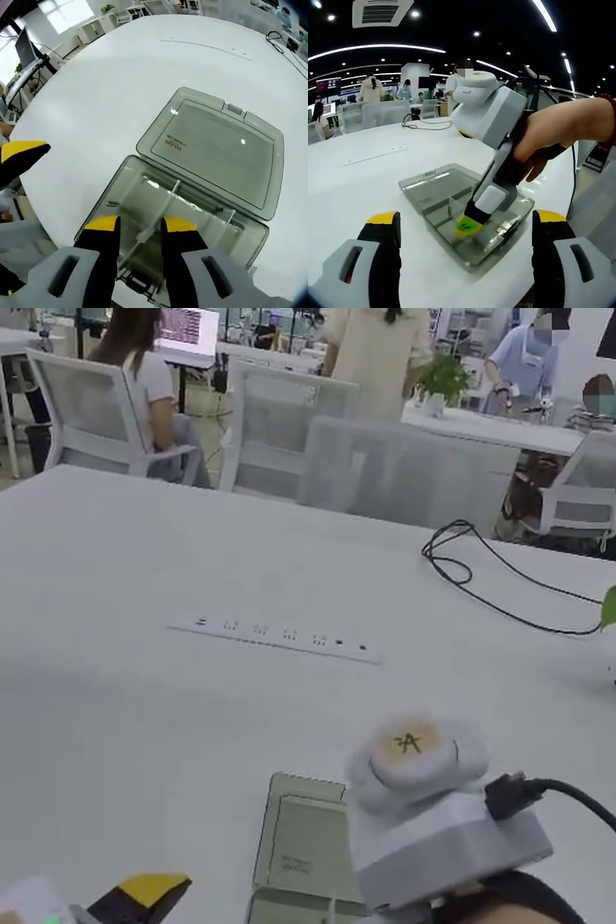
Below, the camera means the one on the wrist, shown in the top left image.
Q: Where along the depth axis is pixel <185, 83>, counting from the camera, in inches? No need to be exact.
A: 9 inches
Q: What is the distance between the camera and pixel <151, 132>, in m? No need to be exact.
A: 0.15 metres
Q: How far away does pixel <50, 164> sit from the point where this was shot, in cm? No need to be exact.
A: 21 centimetres
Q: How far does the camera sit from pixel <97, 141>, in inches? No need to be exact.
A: 8 inches
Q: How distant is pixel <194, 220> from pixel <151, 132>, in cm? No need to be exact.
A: 11 centimetres
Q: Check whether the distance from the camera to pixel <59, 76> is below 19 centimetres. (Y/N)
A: N
